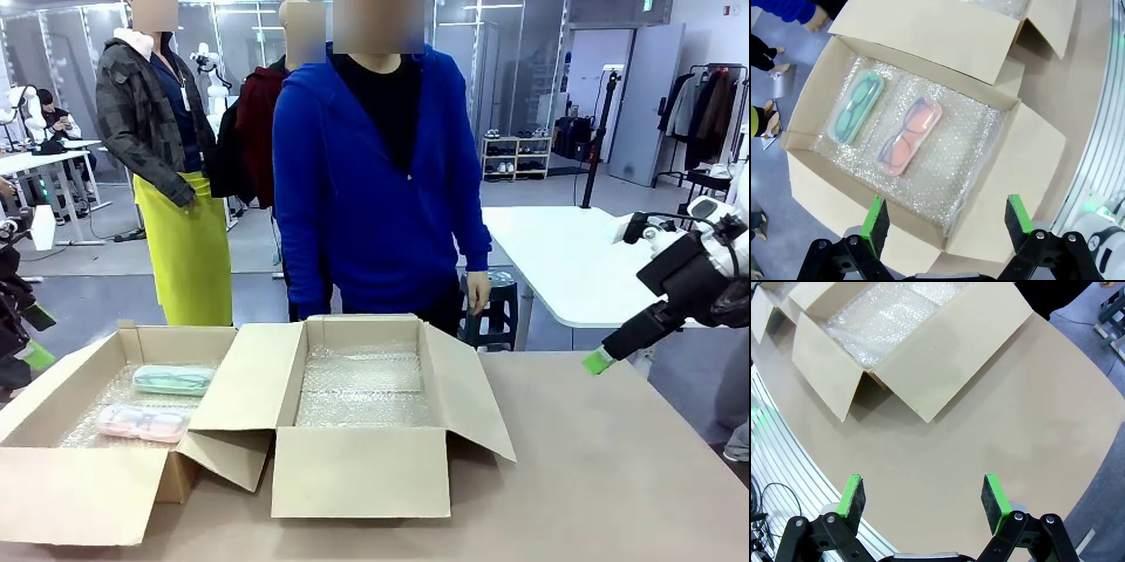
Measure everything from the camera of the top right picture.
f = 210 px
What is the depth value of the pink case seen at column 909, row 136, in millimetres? 409 mm.
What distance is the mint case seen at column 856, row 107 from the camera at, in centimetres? 42.4 cm.
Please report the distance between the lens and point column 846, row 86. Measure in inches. 17.2 in.
